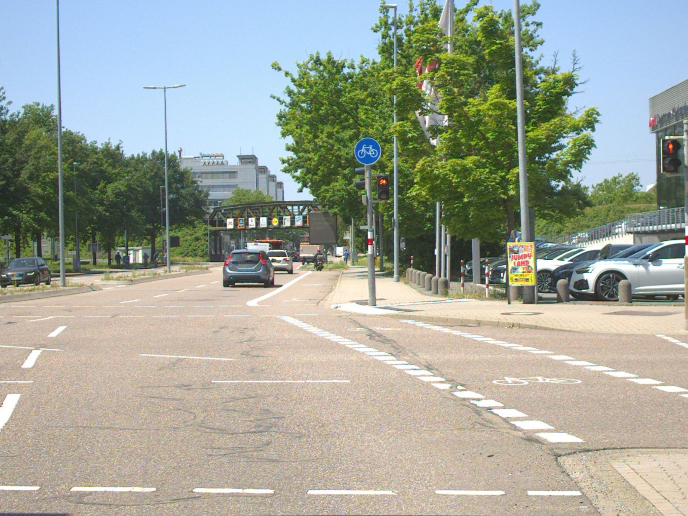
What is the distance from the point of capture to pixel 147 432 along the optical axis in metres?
11.3

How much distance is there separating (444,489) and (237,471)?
1.37 m

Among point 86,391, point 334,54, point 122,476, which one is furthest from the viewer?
point 334,54

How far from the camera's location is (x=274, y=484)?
8.89 meters

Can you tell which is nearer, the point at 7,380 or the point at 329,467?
the point at 329,467

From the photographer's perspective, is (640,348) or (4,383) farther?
(640,348)

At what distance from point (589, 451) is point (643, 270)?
22545mm

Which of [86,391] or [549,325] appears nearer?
[86,391]

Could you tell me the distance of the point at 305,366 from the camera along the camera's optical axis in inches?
661

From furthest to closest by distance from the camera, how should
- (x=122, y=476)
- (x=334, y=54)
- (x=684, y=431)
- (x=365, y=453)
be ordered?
(x=334, y=54), (x=684, y=431), (x=365, y=453), (x=122, y=476)

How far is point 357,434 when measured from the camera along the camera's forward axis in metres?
11.1

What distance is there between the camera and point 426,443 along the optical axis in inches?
416

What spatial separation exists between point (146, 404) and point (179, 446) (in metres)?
2.72

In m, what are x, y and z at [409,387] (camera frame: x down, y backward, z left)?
(1.25, -14.35, -0.64)

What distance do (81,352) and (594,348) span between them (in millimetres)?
6707

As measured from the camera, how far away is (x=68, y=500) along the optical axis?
331 inches

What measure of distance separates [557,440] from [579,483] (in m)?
1.66

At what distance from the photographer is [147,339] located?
21959 millimetres

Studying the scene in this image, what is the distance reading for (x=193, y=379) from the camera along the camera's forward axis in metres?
15.3

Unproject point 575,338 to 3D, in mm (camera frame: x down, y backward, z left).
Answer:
(1174, -21584, -3403)

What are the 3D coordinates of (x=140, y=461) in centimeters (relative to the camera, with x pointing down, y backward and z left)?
(135, -988, 136)

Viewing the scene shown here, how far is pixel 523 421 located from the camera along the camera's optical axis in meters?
11.8

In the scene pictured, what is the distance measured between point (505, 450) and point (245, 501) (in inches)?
100
